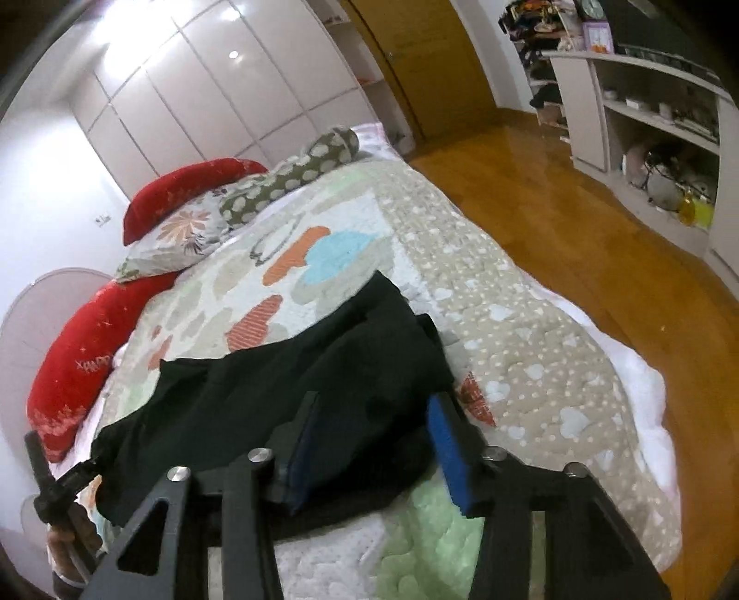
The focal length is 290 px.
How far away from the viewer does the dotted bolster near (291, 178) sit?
~24.7 inches

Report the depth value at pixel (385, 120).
~84.9 inches

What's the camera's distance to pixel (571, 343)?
~5.9 inches

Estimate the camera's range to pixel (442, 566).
~3.9 inches

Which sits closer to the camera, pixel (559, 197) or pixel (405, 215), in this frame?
pixel (405, 215)

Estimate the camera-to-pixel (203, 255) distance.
~27.3 inches

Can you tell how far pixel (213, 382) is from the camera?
~9.6 inches

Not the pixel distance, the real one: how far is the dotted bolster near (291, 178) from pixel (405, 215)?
~18.2 inches

